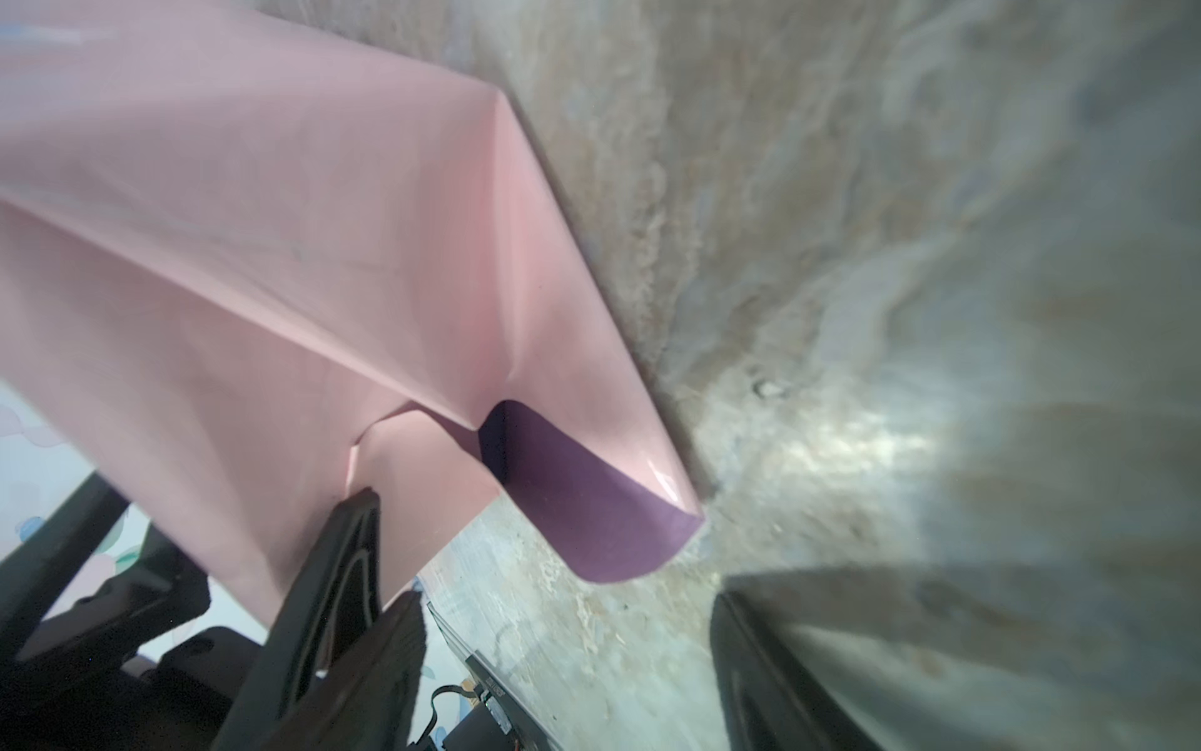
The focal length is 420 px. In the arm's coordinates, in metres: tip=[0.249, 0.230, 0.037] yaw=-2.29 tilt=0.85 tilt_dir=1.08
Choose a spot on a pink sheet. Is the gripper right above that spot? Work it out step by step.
Pink sheet: pixel (289, 256)
Where the gripper would land: (649, 544)
Error right in the image: about -0.052 m
Error up in the image: about 0.069 m
Image right, in the arm's axes = (cos(yaw), sin(yaw)) = (cos(-2.29), sin(-2.29)) = (-0.659, -0.752)
Image up, in the arm's axes = (-sin(yaw), cos(yaw)) = (0.752, -0.659)
Move = error right * image right + error up * image up = -0.052 * (-0.659, -0.752) + 0.069 * (0.752, -0.659) = (0.086, -0.006) m
Target = tip + move = (0.249, 0.230) + (0.086, -0.006) = (0.335, 0.224) m
Distance to move = sqrt(0.086^2 + (-0.006)^2) = 0.086 m
Lined up (within 0.02 m)? 0.086 >= 0.02, so no
